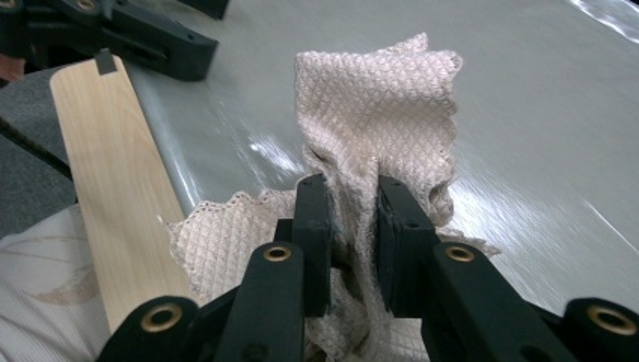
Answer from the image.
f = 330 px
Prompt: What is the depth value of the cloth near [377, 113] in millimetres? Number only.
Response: 99

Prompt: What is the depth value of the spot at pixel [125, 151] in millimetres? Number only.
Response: 347

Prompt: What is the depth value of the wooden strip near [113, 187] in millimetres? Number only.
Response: 324

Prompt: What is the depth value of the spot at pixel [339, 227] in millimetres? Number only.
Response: 95

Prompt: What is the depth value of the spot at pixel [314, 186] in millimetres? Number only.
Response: 94

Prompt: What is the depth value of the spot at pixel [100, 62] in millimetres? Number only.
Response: 409

